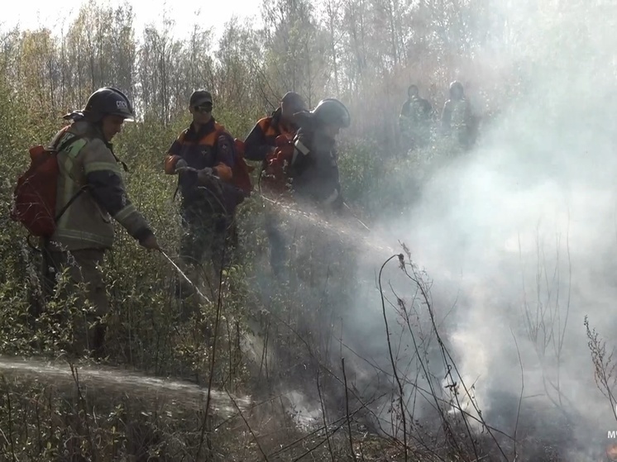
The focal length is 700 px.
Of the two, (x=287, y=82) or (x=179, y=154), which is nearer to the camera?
(x=179, y=154)

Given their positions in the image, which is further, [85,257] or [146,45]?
[146,45]

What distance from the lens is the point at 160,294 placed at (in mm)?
4027

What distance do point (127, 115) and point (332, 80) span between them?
1352cm

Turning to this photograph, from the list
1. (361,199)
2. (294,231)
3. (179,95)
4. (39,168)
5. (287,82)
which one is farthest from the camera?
(179,95)

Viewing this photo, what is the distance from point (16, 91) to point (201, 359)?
21.4ft

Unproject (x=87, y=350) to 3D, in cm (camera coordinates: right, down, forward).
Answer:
(-99, 53, 312)

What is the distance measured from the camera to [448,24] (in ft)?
76.0

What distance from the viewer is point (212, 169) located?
5785 millimetres

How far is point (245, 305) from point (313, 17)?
52.0 ft

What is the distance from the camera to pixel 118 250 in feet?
15.9

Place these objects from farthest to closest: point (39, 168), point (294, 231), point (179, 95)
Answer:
point (179, 95)
point (294, 231)
point (39, 168)

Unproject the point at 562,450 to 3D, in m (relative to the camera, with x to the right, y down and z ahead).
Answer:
(1.46, 1.26, 3.98)

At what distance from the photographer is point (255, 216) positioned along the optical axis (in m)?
5.92

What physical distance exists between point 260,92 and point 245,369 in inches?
383

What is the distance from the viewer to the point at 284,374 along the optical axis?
4.10 m

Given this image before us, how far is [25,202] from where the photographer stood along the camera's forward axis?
3971mm

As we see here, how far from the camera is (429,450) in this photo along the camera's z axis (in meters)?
2.86

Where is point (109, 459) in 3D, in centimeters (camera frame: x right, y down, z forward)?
(-81, 93, 282)

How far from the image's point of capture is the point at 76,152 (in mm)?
3982

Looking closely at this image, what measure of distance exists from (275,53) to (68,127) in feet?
33.2

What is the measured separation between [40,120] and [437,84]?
11.6m

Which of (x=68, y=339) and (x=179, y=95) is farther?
(x=179, y=95)
